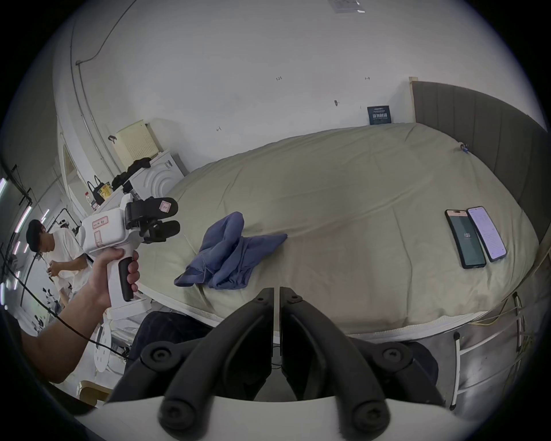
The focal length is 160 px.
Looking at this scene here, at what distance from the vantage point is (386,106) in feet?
2.610

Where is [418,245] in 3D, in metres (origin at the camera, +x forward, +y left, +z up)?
(0.249, -0.295, -0.051)

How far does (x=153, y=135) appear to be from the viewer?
4.493ft

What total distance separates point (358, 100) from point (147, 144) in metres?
1.998

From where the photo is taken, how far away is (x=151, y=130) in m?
1.324

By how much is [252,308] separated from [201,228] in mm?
553

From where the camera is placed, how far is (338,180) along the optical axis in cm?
49.3

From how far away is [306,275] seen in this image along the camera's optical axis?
30.7 centimetres

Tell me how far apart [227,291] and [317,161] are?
0.582 m

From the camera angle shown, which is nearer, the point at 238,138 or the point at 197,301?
the point at 197,301

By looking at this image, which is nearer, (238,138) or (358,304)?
(358,304)

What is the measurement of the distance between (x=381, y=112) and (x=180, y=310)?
5.140 feet

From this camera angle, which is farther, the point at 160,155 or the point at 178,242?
the point at 160,155

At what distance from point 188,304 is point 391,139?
1.039 m

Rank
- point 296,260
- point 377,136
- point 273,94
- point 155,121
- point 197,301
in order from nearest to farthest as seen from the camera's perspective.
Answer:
point 296,260 → point 197,301 → point 377,136 → point 273,94 → point 155,121

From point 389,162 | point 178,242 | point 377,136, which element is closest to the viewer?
point 389,162

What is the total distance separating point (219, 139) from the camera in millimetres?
1305

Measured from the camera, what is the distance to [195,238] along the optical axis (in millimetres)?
531

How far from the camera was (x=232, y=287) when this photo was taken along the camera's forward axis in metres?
0.332

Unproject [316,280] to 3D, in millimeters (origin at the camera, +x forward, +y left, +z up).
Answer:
(294, -78, -113)

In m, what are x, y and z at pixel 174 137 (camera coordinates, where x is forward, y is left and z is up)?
(1.357, 1.061, 0.882)

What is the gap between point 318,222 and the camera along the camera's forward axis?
1.300 ft

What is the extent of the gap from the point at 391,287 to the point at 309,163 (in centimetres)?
55.8
